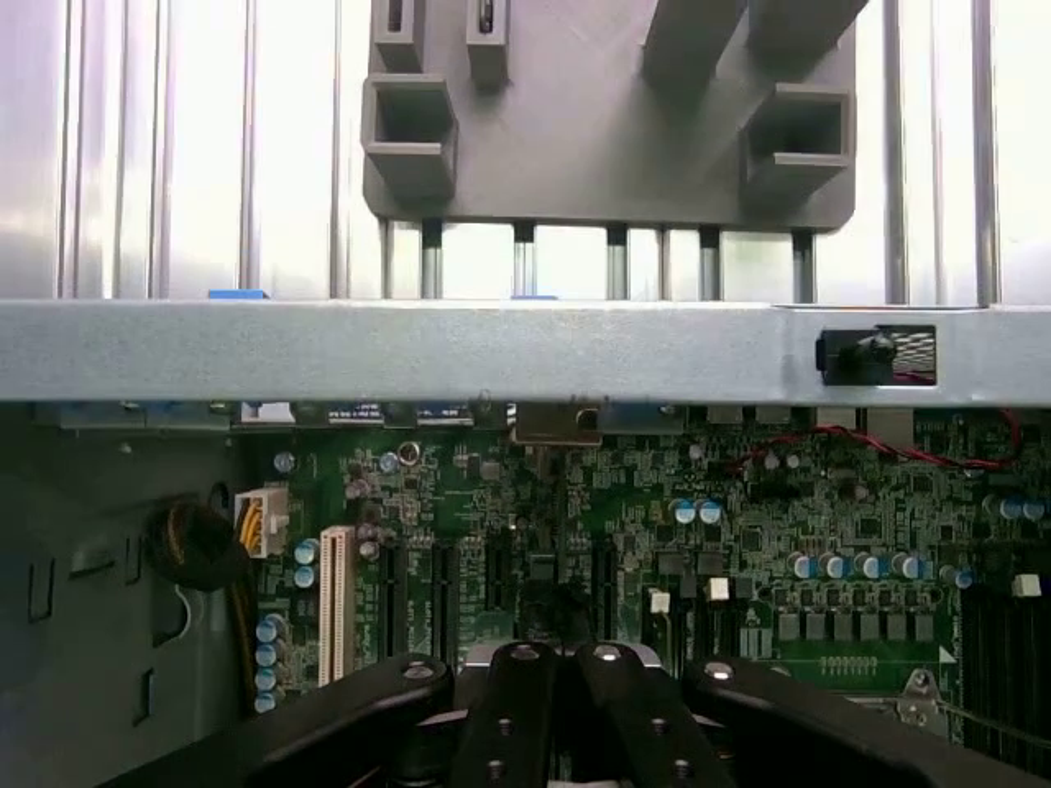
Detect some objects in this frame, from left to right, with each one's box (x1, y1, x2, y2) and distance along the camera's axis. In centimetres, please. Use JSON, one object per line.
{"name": "black cable bundle", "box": [146, 501, 251, 593], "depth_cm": 19.7}
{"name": "white power connector", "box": [233, 486, 289, 558], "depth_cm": 23.9}
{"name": "blue capacitor", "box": [255, 668, 278, 693], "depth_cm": 24.5}
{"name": "blue capacitor", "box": [255, 693, 278, 714], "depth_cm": 24.3}
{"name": "blue capacitor", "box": [255, 642, 279, 668], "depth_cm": 24.5}
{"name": "green circuit board", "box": [256, 412, 1051, 703], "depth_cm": 24.9}
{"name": "blue capacitor", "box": [256, 614, 287, 644], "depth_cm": 24.5}
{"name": "blue capacitor", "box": [294, 538, 320, 565], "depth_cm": 24.7}
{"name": "blue capacitor", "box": [294, 566, 315, 589], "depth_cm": 24.6}
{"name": "white expansion slot", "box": [319, 525, 356, 686], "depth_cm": 24.1}
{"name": "blue capacitor", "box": [378, 451, 401, 474], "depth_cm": 25.4}
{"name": "blue capacitor", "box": [673, 499, 696, 525], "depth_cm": 24.5}
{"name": "blue capacitor", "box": [698, 499, 723, 525], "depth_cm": 24.4}
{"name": "blue capacitor", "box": [788, 553, 815, 580], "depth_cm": 24.3}
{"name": "black intrusion switch", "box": [816, 328, 897, 386], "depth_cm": 10.5}
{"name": "blue capacitor", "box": [854, 553, 885, 580], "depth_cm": 24.2}
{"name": "blue capacitor", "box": [998, 496, 1023, 520], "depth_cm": 24.3}
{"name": "blue capacitor", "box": [1021, 499, 1046, 522], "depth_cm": 24.5}

